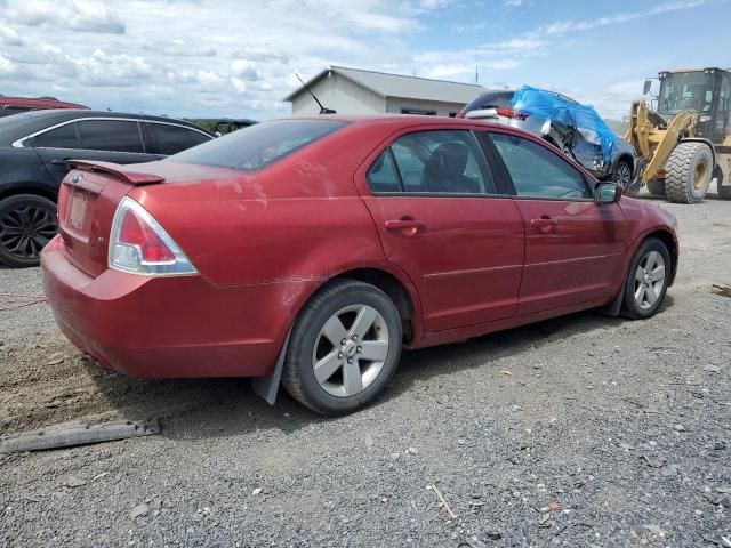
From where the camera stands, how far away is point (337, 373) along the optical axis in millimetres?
3311

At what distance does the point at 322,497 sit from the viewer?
8.48ft

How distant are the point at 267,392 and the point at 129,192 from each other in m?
1.19

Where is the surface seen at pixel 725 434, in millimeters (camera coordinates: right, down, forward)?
(1897, 845, 3191)

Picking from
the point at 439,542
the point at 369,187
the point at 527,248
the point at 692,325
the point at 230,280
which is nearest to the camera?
the point at 439,542

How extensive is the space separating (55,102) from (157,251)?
11.8 m

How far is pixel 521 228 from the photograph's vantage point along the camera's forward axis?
398 centimetres

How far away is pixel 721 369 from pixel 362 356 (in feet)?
8.34

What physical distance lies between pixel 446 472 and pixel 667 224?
356 cm

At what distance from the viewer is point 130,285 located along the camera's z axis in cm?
267

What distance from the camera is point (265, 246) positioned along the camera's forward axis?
288cm

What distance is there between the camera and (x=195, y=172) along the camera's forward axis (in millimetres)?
3121

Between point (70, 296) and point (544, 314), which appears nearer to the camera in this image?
point (70, 296)

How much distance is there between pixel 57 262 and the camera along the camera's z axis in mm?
3281

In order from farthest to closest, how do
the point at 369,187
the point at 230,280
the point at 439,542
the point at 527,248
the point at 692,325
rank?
1. the point at 692,325
2. the point at 527,248
3. the point at 369,187
4. the point at 230,280
5. the point at 439,542

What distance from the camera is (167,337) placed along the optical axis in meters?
2.75

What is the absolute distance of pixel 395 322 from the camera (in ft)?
11.2

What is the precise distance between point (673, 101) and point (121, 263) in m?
16.9

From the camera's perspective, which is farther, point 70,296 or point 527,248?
point 527,248

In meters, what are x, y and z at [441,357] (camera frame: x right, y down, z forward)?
(0.53, 0.59, 4.24)

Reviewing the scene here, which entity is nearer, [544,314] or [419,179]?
[419,179]

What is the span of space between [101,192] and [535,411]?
2563 millimetres

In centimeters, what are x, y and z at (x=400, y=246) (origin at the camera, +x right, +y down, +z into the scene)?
(19, -16, 337)
